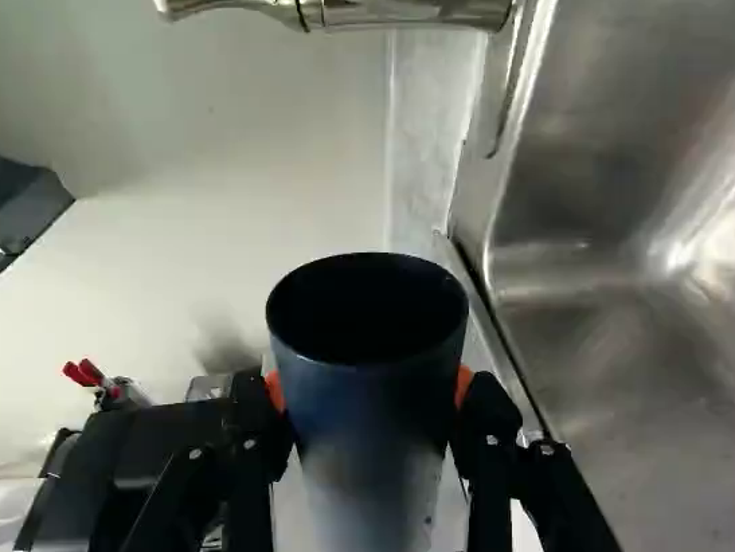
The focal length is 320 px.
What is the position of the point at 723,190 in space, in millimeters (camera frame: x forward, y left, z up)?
(290, -324, 78)

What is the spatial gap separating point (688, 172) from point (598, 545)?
0.36 meters

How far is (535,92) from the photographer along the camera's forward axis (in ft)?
0.90

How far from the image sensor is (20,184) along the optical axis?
0.38 m

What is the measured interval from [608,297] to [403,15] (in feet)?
1.10

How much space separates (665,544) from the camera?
0.682 feet

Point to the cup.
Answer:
[370,466]

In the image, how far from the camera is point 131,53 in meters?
0.35

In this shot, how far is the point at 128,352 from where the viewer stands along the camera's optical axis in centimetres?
66.9

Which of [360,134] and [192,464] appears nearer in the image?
[192,464]

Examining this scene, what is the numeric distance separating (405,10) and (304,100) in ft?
0.61

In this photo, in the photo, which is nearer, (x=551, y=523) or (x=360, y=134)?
(x=551, y=523)

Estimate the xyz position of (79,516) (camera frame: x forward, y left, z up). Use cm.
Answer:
(42.4, 41.3, -34.4)

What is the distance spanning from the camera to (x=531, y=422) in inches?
10.37

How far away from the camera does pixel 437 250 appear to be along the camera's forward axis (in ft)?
1.57

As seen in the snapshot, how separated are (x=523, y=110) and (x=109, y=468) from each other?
712 mm

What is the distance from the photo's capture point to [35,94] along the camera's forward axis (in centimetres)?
36.5
